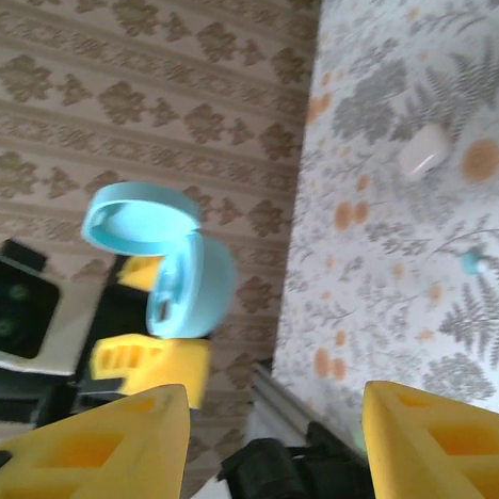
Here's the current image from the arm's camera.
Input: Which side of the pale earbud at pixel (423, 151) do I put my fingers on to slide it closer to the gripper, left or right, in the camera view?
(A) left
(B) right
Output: B
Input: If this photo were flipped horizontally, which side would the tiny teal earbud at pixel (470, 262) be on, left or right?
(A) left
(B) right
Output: A
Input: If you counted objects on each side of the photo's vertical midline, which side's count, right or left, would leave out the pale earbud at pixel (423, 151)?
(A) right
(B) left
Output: B
